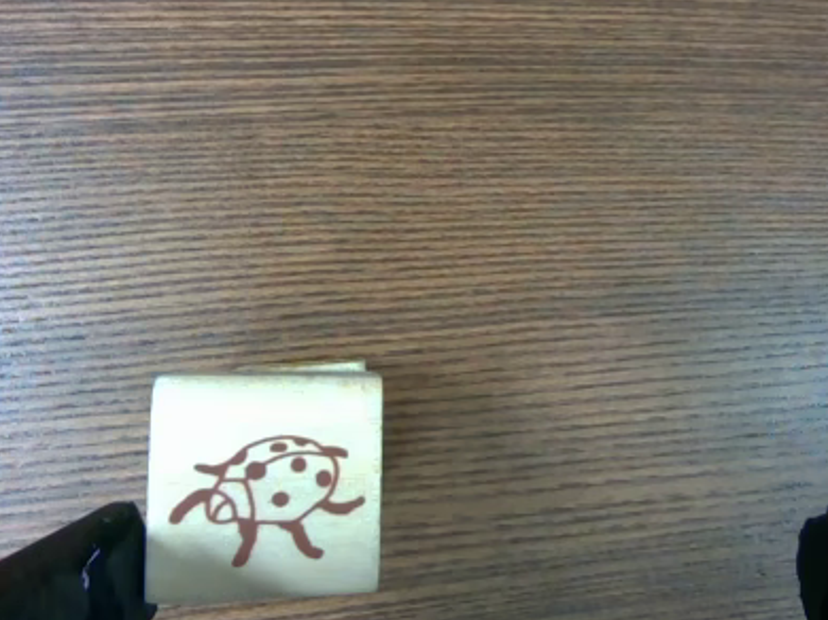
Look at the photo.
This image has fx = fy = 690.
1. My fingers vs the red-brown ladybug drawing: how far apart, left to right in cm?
left 2.9cm
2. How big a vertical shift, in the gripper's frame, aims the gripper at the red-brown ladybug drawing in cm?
up 0.5cm
